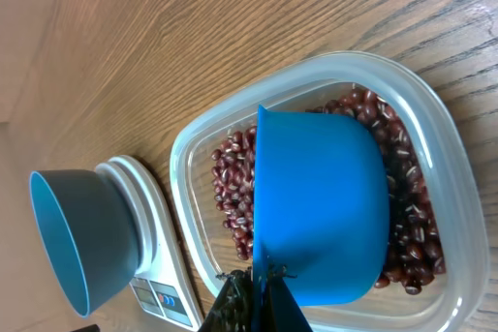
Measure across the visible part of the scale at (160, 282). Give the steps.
Actual size ≈ 21.9 cm
Edge pixels: (119, 156), (173, 324)
Size in the image = sqrt((173 - 119)^2 + (324 - 156)^2) = 176 px
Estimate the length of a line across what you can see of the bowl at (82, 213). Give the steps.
Actual size ≈ 13.9 cm
Edge pixels: (66, 170), (111, 297)
Size in the image = sqrt((111 - 66)^2 + (297 - 170)^2) = 135 px
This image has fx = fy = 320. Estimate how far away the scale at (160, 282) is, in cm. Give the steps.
Distance from the camera = focal length * actual size / size in the image = 320 * 21.9 / 176 = 39.8 cm
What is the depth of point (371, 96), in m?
0.129
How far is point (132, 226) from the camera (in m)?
0.332
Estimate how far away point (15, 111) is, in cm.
82.7
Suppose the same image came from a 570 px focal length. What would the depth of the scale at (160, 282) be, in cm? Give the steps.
Distance from the camera = focal length * actual size / size in the image = 570 * 21.9 / 176 = 70.9 cm
